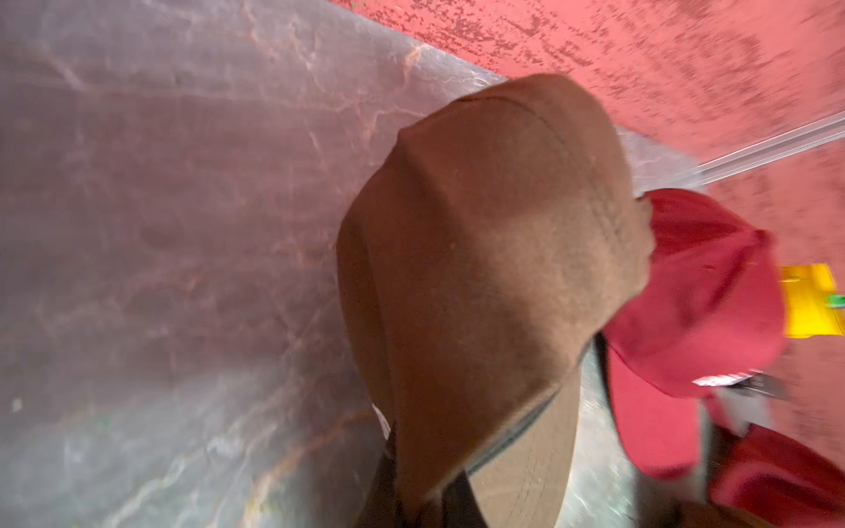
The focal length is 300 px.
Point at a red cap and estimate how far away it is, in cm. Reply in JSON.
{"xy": [696, 332], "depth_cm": 23.2}
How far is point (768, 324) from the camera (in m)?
0.233
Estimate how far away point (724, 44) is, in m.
0.302
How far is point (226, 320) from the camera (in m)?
0.139
